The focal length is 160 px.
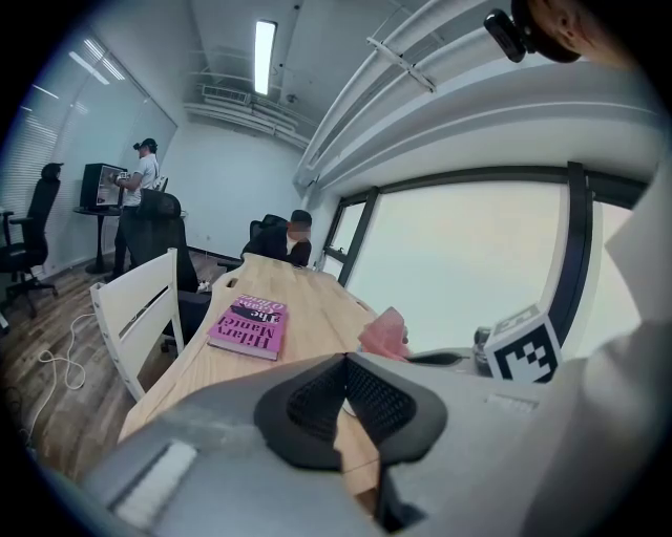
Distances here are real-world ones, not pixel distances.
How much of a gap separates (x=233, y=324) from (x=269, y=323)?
9.3 centimetres

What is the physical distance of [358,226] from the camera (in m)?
1.670

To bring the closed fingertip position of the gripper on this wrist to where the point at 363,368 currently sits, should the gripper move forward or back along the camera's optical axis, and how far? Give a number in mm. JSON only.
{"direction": "back", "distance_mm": 28}

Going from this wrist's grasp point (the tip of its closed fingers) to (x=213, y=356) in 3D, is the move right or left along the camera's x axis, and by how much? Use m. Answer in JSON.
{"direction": "left", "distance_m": 0.264}

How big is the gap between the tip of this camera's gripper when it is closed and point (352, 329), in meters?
0.499

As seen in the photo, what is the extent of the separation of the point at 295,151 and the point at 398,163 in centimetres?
274.1

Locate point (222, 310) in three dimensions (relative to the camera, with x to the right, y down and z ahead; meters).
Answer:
(-0.346, 0.117, 0.398)

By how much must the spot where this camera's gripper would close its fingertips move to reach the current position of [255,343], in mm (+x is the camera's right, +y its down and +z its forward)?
(-189, 103, 192)

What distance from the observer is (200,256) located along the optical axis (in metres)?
2.455

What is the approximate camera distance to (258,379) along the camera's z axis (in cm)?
6.4

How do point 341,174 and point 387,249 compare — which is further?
point 341,174

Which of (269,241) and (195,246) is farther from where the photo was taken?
(195,246)

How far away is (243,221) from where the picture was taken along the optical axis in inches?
108.93

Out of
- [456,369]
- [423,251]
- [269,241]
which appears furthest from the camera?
[269,241]

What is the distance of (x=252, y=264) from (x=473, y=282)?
1268 mm

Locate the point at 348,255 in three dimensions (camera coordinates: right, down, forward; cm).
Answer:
(9.4, -17.8, 172.5)

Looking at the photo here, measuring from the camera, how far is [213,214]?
249.9 cm

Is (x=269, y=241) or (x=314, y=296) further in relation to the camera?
(x=269, y=241)

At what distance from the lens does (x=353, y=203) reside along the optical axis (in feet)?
6.661

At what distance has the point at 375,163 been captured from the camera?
3.936ft

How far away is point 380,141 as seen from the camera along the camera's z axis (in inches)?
43.49

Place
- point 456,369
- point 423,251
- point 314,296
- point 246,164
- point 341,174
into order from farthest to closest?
point 246,164
point 341,174
point 423,251
point 314,296
point 456,369

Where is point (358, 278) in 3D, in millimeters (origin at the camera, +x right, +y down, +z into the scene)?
(197, 72, 1622)

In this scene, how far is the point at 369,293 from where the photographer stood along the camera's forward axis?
4.679ft

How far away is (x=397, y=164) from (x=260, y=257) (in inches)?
50.35

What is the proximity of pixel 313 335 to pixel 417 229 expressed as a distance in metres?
1.055

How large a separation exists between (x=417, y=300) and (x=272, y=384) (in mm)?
1078
